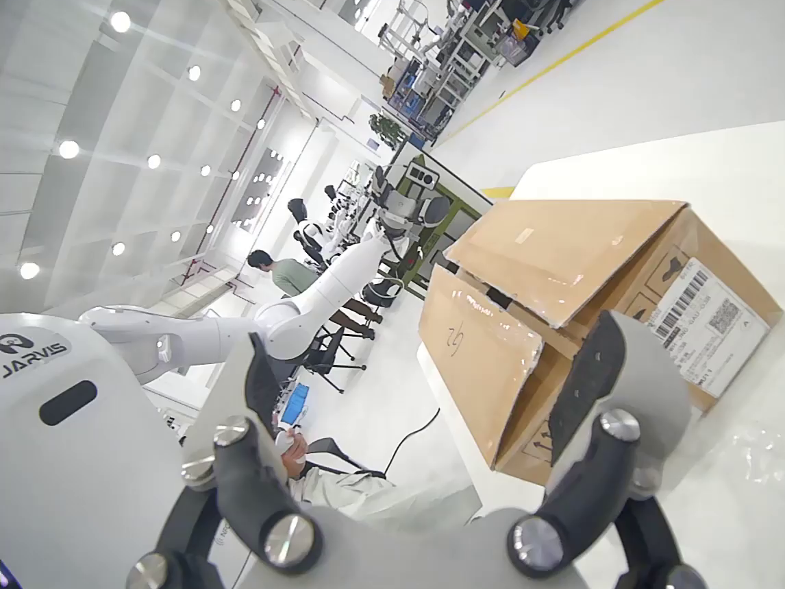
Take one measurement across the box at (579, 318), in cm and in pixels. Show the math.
Physical size ≈ 28.1 cm
Edges: (448, 388), (722, 243)
Size in the image = √((722 - 448)² + (388 - 243)²) = 310 px
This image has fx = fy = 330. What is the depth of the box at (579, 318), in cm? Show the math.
Distance = focal length · physical size / size in the image = 330 · 28.1 / 310 = 29.9 cm
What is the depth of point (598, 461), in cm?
6.6
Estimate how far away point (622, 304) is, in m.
0.221
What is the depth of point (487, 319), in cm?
34.5
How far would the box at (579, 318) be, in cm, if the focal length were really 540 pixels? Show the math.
Distance = focal length · physical size / size in the image = 540 · 28.1 / 310 = 48.9 cm
